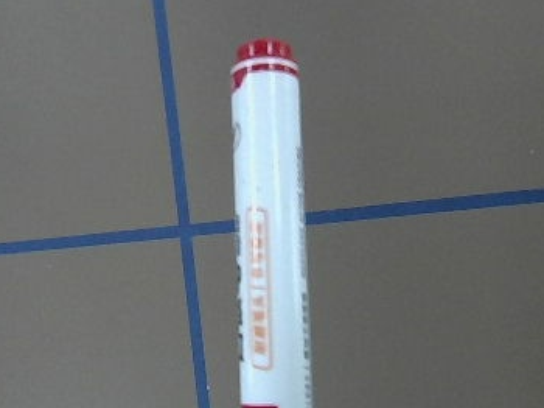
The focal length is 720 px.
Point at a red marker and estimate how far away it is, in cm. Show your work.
Pixel: (277, 380)
Endpoints: (242, 324), (308, 322)
Span in the image = √((308 - 242)² + (324 - 322)²) = 66 px
True span ≈ 1.3 cm
Depth = focal length × true span / span in the image = 720 × 1.3 / 66 = 14.2 cm
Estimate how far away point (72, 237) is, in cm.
51.6
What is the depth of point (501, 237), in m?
0.465
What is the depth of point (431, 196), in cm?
47.2
